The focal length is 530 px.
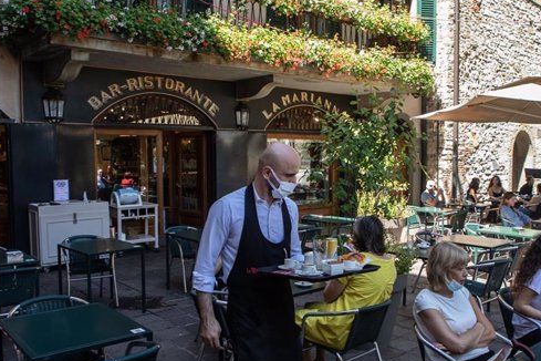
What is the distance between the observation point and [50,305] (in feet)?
12.7

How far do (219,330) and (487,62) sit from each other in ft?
47.8

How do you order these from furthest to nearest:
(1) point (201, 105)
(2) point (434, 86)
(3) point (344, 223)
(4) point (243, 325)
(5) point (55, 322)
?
(2) point (434, 86) → (1) point (201, 105) → (3) point (344, 223) → (5) point (55, 322) → (4) point (243, 325)

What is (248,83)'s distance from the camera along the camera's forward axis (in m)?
10.4

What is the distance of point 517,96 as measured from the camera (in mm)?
6774

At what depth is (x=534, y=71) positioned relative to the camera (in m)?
17.3

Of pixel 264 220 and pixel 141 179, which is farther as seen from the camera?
pixel 141 179

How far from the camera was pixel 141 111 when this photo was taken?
31.5 feet

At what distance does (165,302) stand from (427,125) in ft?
31.9

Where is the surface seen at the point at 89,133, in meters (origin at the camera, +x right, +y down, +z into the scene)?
(-2.97, -0.77, 8.93)

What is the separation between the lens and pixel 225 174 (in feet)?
35.1

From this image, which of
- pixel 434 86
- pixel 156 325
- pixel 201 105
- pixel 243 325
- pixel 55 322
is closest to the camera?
pixel 243 325

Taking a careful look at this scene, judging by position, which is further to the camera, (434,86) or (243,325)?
(434,86)

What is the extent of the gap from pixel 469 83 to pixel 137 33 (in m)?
9.87

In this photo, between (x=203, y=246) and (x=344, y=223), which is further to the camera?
(x=344, y=223)

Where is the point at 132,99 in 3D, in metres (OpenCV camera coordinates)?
(-2.41, -1.43, 9.48)

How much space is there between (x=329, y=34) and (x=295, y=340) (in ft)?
31.8

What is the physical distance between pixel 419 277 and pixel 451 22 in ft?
29.3

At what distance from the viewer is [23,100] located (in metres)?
8.29

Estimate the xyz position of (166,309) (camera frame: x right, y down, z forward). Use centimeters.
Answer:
(-121, 151, 628)

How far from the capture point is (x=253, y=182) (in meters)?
2.81

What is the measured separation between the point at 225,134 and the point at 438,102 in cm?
628

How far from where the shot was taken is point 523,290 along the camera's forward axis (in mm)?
3657
